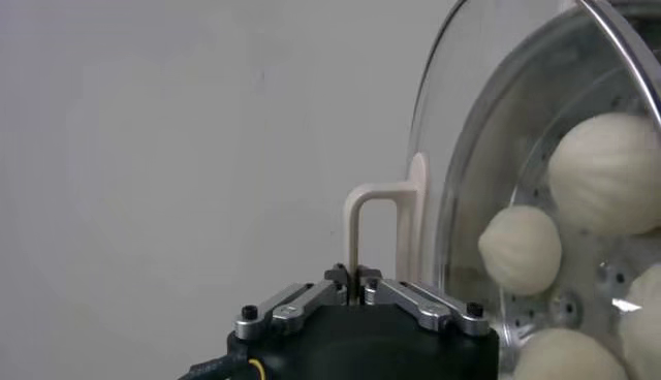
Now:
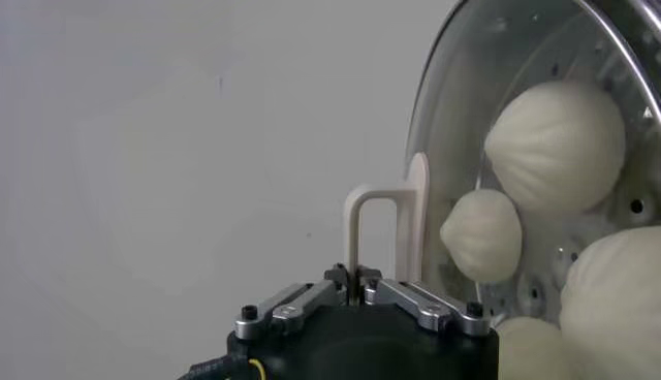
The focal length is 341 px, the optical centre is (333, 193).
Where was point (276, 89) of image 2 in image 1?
[313, 87]
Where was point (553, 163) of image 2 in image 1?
[620, 188]
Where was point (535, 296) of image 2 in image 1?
[570, 310]
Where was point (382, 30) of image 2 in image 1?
[422, 43]
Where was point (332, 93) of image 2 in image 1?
[367, 98]
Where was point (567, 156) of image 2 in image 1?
[636, 183]
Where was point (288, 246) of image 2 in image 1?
[307, 242]
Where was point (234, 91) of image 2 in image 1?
[273, 84]
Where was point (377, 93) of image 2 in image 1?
[410, 103]
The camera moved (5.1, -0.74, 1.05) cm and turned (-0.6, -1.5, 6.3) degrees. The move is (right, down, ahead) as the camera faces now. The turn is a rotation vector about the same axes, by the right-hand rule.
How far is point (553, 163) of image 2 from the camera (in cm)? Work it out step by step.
Match in image 1: (620, 188)
Lens distortion: small
Without the rotation = (620, 188) rotated by (0.6, 1.5, -6.3) degrees = (633, 152)
Shift in x = 633 - 553 = 80 px
Pixels from centre = 633 - 333 = 300 px
Depth = (focal length × move right - pixels from centre × move ahead) / shift = (341 × 5.1 - 300 × 1.05) / 80 = (1739.1 - 315) / 80 = 1424.1 / 80 = 17.8 cm
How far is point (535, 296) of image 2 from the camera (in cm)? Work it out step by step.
Match in image 1: (570, 310)
Lens distortion: small
Without the rotation = (570, 310) rotated by (0.6, 1.5, -6.3) degrees = (594, 281)
Shift in x = 594 - 535 = 59 px
Pixels from centre = 594 - 333 = 261 px
Depth = (focal length × move right - pixels from centre × move ahead) / shift = (341 × 5.1 - 261 × 1.05) / 59 = (1739.1 - 274.05) / 59 = 1465.05 / 59 = 24.8 cm
